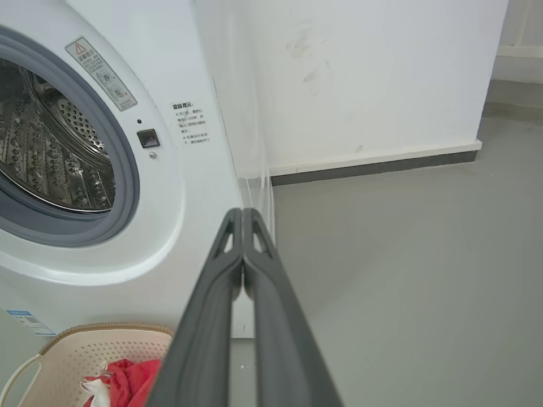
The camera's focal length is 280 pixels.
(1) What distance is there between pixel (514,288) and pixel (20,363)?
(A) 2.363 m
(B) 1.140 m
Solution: B
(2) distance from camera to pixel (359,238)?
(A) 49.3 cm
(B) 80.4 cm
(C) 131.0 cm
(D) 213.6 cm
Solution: B
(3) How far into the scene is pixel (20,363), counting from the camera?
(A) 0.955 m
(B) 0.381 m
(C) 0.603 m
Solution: C
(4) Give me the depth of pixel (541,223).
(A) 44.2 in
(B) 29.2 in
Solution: B
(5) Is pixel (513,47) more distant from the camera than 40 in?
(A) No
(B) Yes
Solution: B
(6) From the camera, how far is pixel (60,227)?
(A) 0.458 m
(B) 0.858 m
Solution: A
